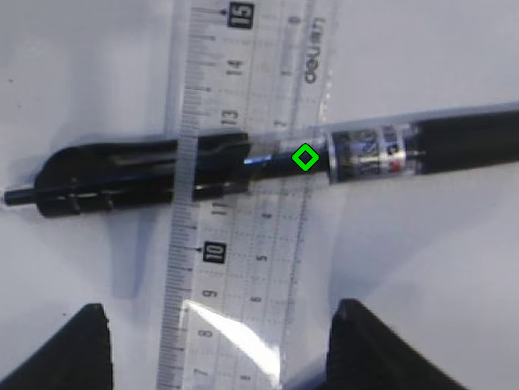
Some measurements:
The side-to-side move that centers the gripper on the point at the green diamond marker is 2 cm to the right.
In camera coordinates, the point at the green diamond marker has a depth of 11 cm.
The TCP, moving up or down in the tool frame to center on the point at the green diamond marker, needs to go 4 cm up.
